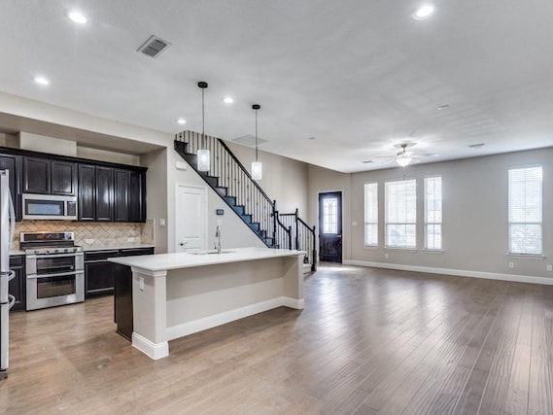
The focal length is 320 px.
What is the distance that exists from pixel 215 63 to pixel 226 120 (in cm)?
175

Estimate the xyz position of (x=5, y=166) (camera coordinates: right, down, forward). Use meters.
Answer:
(-4.09, -0.62, 4.74)

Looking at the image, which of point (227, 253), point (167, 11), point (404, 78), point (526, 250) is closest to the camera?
point (167, 11)

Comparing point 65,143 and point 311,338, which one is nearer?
point 311,338

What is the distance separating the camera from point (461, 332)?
3.87 m

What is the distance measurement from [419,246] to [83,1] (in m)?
8.46

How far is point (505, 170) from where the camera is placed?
7.21 m

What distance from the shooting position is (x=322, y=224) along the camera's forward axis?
10.6 metres

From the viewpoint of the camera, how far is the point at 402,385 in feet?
8.62

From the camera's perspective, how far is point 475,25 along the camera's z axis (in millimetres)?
2553

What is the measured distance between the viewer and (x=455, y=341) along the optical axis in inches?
141

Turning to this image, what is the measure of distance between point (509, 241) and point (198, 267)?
6941mm

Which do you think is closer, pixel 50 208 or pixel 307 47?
pixel 307 47

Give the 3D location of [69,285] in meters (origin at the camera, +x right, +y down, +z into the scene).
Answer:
(-3.34, 1.25, 5.09)

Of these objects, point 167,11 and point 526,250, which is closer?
point 167,11

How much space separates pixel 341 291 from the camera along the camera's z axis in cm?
610

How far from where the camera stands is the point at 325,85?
3676 millimetres

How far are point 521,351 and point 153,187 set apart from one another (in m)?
6.10

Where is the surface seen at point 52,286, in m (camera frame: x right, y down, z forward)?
(-3.49, 1.23, 4.91)

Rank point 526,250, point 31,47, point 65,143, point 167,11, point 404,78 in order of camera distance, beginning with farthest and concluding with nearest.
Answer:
point 526,250 > point 65,143 > point 404,78 > point 31,47 > point 167,11

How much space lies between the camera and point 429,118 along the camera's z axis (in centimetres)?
480

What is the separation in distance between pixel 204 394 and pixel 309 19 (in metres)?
3.02

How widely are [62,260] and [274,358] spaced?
155 inches
